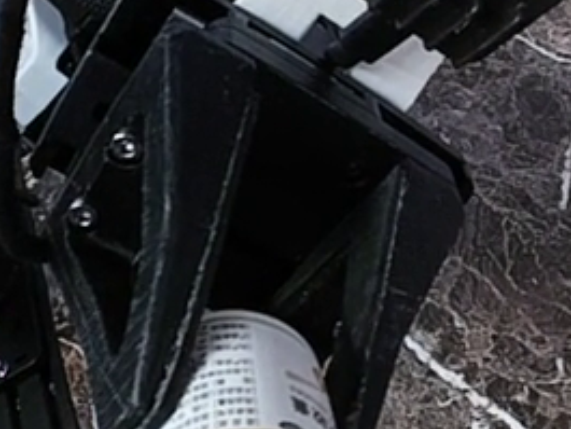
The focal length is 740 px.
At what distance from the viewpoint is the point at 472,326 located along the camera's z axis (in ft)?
1.27

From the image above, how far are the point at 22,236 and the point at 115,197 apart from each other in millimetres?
25

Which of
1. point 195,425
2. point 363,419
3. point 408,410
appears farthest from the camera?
point 408,410

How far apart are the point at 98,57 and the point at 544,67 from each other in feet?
1.34

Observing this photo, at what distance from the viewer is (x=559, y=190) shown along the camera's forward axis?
0.42m

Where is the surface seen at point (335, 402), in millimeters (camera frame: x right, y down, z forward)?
(9, 34, 132)

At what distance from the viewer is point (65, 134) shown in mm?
175

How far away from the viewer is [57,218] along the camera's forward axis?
0.17 metres

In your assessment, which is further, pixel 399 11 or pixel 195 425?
pixel 399 11

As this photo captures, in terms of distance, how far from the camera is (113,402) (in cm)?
11.4

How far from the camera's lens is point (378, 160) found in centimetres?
16.5

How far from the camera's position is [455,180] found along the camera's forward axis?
18.5 cm

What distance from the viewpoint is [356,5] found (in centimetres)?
16.9

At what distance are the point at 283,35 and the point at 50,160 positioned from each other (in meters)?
0.07

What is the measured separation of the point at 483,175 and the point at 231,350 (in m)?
0.37

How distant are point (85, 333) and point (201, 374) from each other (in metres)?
0.04

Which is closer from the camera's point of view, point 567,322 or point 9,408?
point 567,322

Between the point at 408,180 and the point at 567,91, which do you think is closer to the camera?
the point at 408,180

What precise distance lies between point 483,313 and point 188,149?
295 millimetres

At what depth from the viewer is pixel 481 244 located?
421mm

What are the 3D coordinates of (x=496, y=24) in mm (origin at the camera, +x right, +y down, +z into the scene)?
(42, -38, 140)

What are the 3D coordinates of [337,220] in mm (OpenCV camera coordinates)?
(12, 1, 173)

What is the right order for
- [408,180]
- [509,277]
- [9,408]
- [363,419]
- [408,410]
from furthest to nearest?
[9,408], [509,277], [408,410], [408,180], [363,419]
